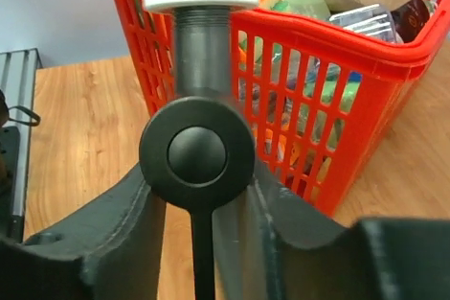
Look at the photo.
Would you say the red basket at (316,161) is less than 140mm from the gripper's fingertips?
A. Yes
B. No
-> B.
